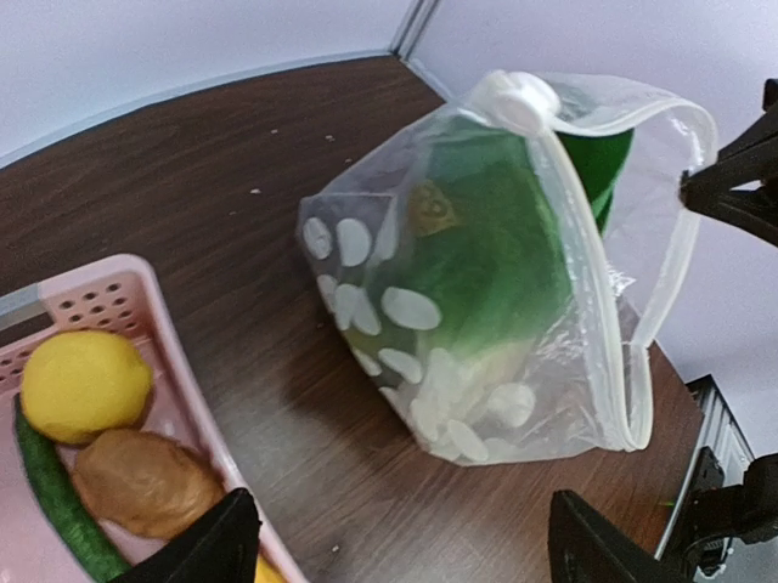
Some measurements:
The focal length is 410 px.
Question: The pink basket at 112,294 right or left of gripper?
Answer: left

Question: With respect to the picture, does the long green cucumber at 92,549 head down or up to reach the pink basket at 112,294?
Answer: up

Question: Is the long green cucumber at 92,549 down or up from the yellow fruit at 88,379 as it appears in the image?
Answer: down

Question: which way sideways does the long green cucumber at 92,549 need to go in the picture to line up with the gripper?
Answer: right

